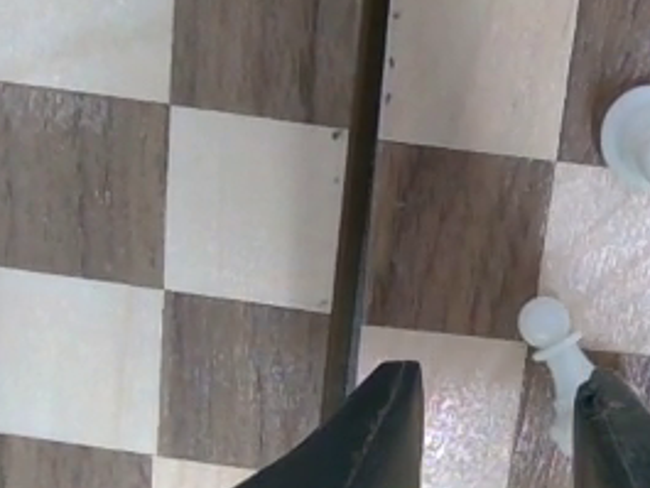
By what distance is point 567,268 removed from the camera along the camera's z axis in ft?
0.549

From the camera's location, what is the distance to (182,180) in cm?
17.5

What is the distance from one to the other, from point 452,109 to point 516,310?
0.034 m

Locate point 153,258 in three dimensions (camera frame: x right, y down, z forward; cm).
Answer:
(-2.7, 0.2, 18.0)

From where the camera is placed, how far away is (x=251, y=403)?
184 millimetres

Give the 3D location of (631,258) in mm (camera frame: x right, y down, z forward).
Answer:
(49, 2, 165)

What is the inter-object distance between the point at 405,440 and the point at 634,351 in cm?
6.0

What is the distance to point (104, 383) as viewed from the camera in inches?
7.41

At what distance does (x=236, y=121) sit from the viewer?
0.561ft

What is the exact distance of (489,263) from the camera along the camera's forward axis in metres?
0.169

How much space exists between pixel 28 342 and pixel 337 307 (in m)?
0.053

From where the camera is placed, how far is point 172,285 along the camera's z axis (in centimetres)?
18.1

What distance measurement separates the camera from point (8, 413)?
19.3 centimetres

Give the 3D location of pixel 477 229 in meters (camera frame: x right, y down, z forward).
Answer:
(0.025, -0.002, 0.168)

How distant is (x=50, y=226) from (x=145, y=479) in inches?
1.84

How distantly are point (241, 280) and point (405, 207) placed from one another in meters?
0.030

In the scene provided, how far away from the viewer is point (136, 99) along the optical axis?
17.3 cm
